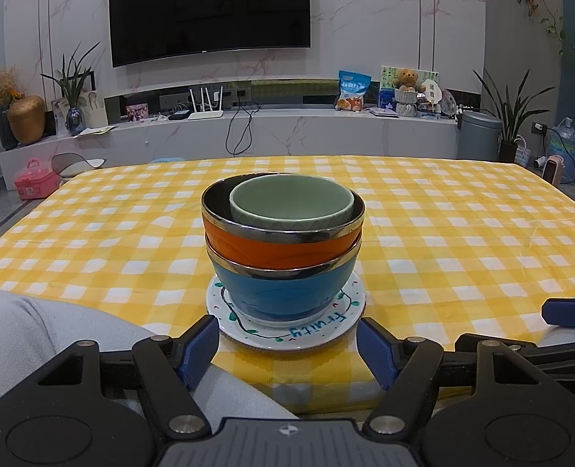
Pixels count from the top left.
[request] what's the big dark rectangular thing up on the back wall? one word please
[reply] television
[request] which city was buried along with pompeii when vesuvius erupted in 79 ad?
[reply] herculaneum was also buried in that eruption.
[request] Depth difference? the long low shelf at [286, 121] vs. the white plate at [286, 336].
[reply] Approx. 1.46 metres.
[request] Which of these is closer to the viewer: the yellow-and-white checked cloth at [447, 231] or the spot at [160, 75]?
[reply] The yellow-and-white checked cloth at [447, 231].
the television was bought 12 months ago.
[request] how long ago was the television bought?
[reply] 12 months ago
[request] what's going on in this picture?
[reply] a gripper is reaching toward a stack of colorful bowls on a patterned plate, on a yellow checkered surface with a tv and a long low shelf behind it.
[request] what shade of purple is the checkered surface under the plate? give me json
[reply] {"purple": false, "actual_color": "yellow and white"}
